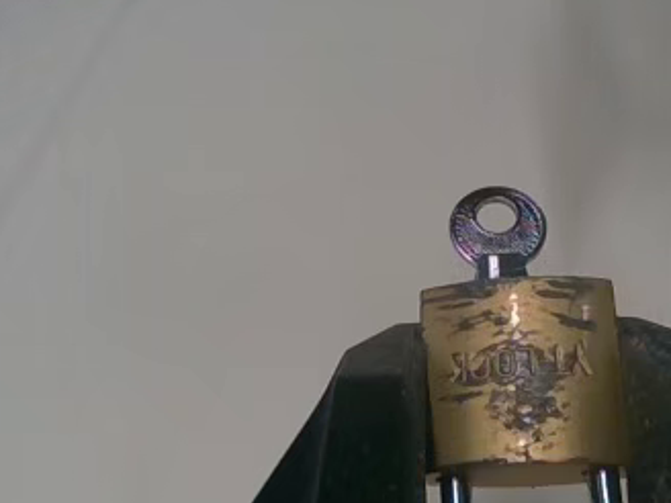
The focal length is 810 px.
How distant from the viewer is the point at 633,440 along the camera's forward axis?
0.272 ft

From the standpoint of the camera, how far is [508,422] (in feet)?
0.273

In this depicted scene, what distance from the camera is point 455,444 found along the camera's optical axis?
3.38 inches

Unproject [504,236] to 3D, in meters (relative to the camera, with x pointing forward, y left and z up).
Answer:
(0.101, -0.021, 0.002)

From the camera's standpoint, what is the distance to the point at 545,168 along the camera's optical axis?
0.246 meters

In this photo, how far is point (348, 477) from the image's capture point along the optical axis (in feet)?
0.223

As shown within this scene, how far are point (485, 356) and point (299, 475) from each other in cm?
2.7

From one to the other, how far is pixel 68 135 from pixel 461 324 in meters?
0.335

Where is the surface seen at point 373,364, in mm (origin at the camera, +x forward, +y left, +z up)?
(82, -4, -12)

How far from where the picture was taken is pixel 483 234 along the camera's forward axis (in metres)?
0.102

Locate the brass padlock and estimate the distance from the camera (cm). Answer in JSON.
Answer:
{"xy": [522, 375], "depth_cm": 8.5}

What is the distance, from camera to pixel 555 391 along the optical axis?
83mm

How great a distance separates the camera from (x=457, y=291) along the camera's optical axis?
0.309 feet

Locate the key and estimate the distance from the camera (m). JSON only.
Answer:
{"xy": [496, 234], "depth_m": 0.101}
